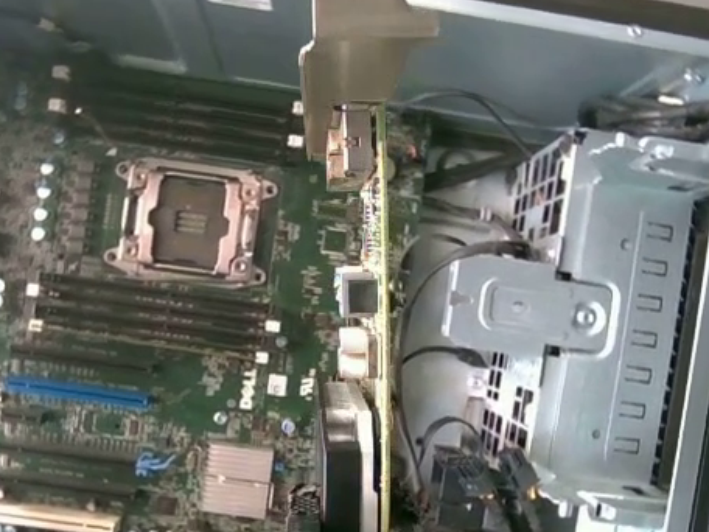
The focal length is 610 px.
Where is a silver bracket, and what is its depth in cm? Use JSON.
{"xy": [509, 307], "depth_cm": 31.7}
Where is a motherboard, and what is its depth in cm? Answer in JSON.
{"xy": [150, 252], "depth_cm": 38.4}
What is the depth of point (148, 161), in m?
0.386
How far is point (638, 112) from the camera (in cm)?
30.1
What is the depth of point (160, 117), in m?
0.385
